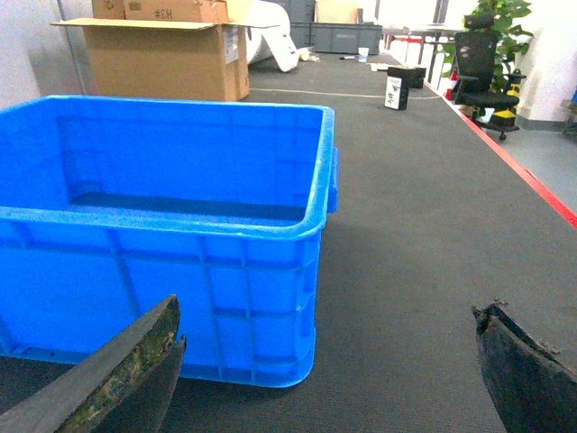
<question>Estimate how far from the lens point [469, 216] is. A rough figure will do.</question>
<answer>0.60 m</answer>
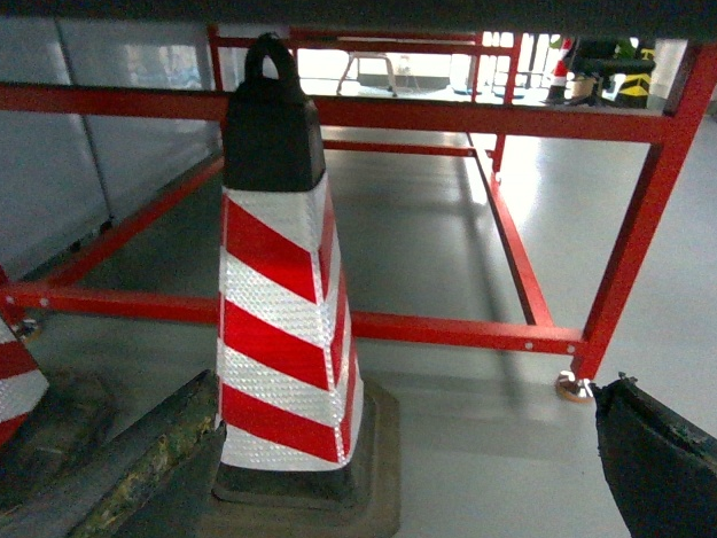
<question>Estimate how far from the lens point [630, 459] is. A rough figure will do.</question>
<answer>0.08 m</answer>
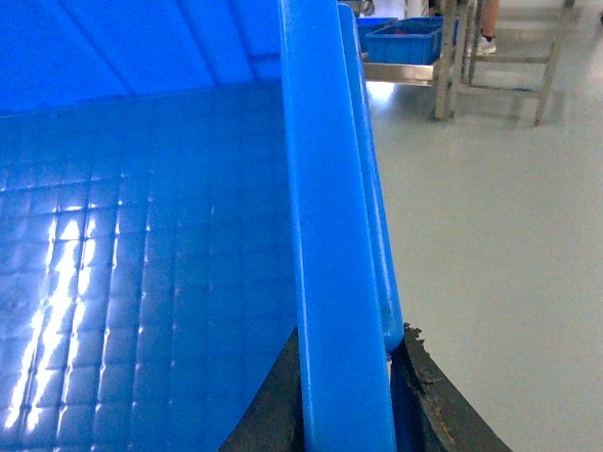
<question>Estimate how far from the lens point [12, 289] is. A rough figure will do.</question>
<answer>0.27 m</answer>
